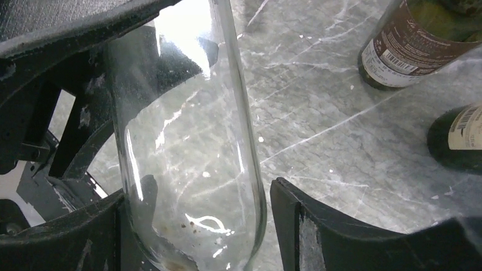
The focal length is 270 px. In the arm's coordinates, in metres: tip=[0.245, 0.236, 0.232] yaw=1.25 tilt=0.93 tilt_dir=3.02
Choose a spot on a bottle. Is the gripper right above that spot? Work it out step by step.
Bottle: at (455, 130)
Where the gripper would land: (212, 181)
Offset right in the image ≈ 0.193 m
Offset up in the image ≈ 0.039 m
Image right, in the arm's axes = (cos(yaw), sin(yaw)) = (cos(1.25), sin(1.25)) = (0.315, 0.949)
Image up, in the arm's axes = (-sin(yaw), cos(yaw)) = (-0.949, 0.315)
Move = offset right × image right + offset up × image up = 0.193 × (0.315, 0.949) + 0.039 × (-0.949, 0.315) = (0.024, 0.195) m
Target = tip + move = (0.245, 0.236) + (0.024, 0.195) = (0.269, 0.431) m
Distance to move = √(0.024² + 0.195²) = 0.196 m
Lined up (within 0.02 m)? 0.196 ≥ 0.02, so no
